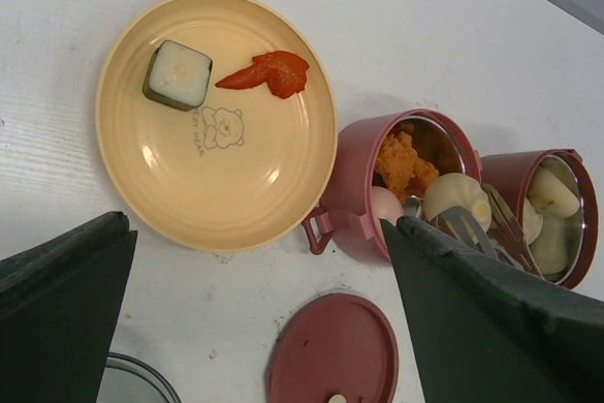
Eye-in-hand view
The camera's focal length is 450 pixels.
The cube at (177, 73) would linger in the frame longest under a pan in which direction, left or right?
left
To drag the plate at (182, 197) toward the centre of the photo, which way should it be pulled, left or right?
right
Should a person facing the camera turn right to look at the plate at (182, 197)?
yes
